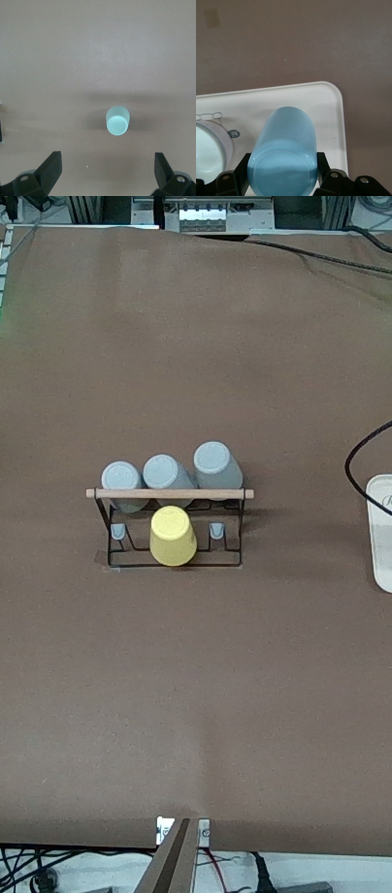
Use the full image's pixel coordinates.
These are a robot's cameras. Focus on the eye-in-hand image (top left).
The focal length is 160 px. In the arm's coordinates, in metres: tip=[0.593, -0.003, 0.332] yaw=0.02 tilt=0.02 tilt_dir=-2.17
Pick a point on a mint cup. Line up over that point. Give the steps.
Mint cup: pixel (118, 120)
Spot straight below the gripper: (117, 103)
Offset right in the image ≈ 0.004 m
Offset up in the image ≈ -0.033 m
Image right, in the arm's axes = (cos(yaw), sin(yaw)) = (cos(0.02), sin(0.02)) = (1.000, 0.020)
Image up, in the arm's axes = (-sin(yaw), cos(yaw)) = (-0.020, 1.000)
Move = offset right · image right + offset up · image up = 0.004 · (1.000, 0.020) + (-0.033) · (-0.020, 1.000) = (0.005, -0.033) m
Goal = tip + move = (0.593, -0.003) + (0.005, -0.033) = (0.598, -0.036) m
Distance to move = √(0.005² + (-0.033)²) = 0.033 m
Lined up before the move (within 0.02 m)? 0.033 ≥ 0.02, so no
